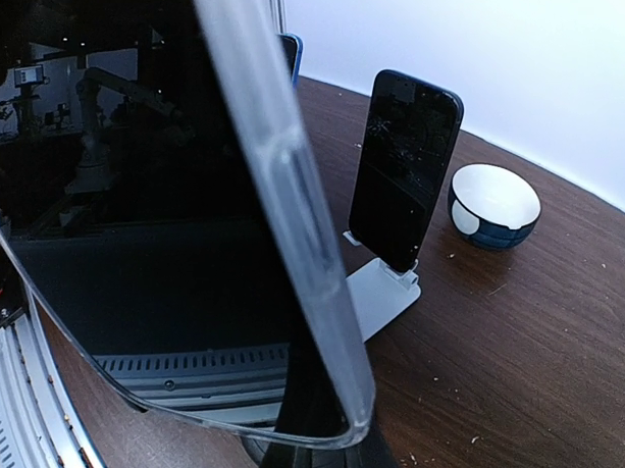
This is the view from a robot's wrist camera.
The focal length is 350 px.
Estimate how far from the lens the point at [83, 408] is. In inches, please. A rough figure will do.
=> 10in
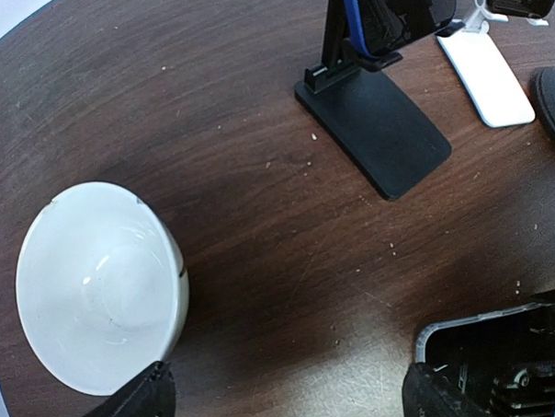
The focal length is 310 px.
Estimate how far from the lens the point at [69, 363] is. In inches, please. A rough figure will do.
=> 5in
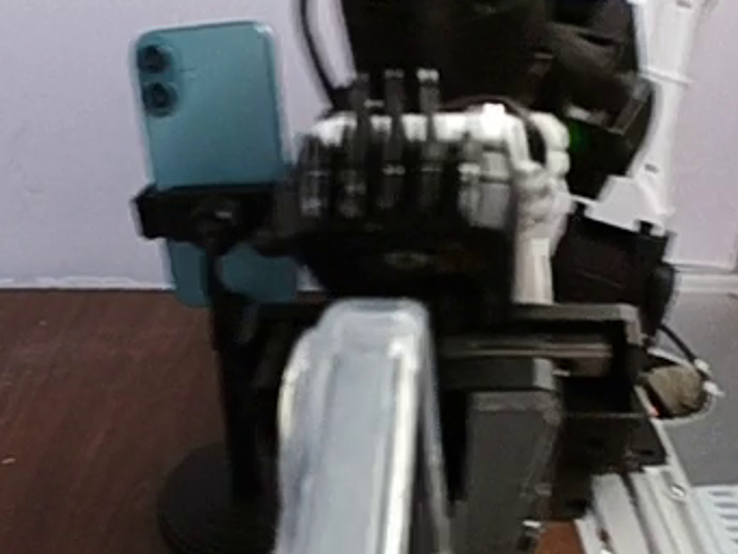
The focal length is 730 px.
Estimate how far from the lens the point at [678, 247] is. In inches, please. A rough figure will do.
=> 29in
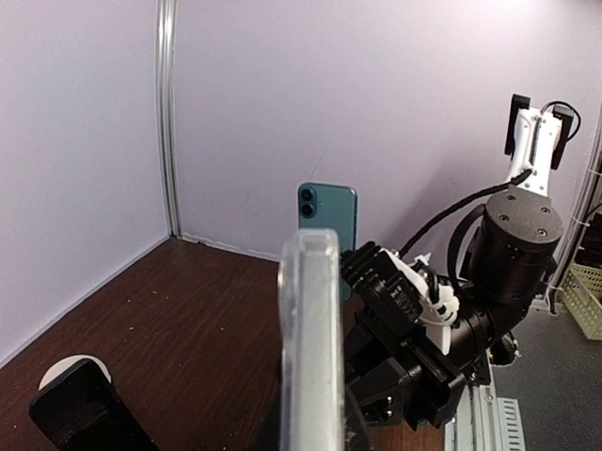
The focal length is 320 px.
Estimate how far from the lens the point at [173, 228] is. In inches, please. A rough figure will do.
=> 34in
